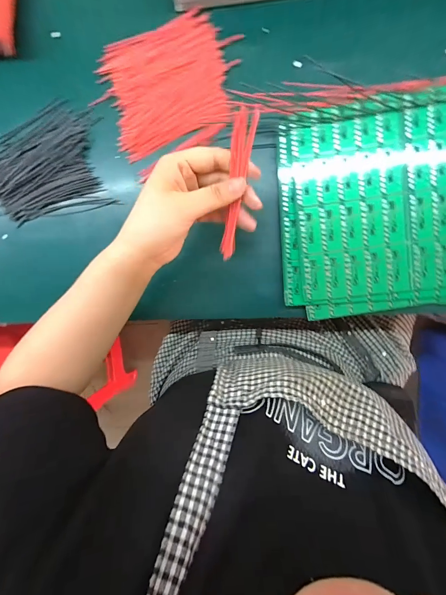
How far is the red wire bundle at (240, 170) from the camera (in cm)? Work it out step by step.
Endpoints: (253, 109), (224, 260)
Physical span ~ 12.6 cm
Span in pixels = sqrt((253 - 224)**2 + (260 - 109)**2) = 154 px
Focal length ~ 300 px
Distance = focal length * physical span / span in pixels = 300 * 12.6 / 154 = 24.5 cm
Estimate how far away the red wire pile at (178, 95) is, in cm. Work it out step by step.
Endpoints: (94, 103), (243, 37)
Physical span ~ 17.4 cm
Span in pixels = sqrt((243 - 94)**2 + (103 - 37)**2) = 163 px
Distance = focal length * physical span / span in pixels = 300 * 17.4 / 163 = 32.0 cm
